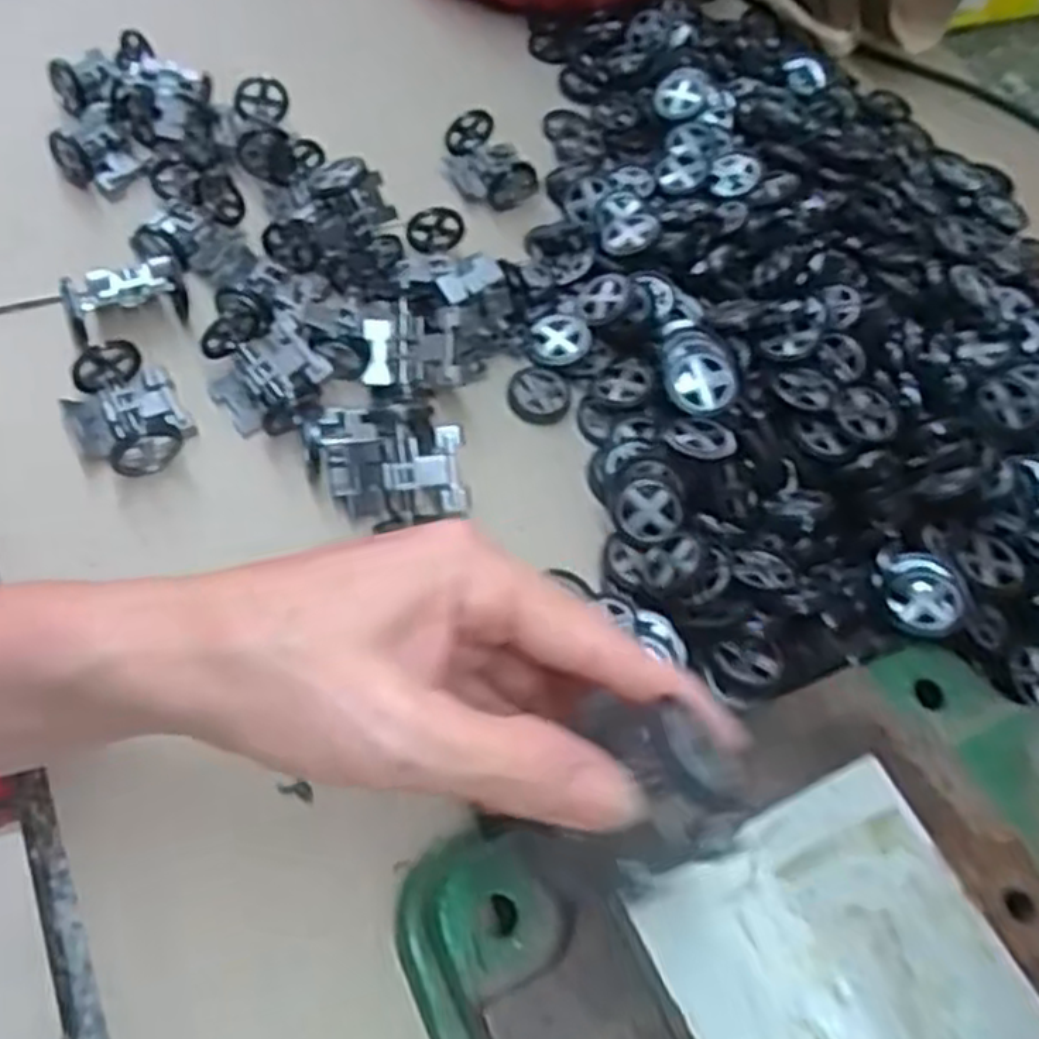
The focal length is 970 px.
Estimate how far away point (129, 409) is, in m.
0.365
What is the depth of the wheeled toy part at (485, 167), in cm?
49.3
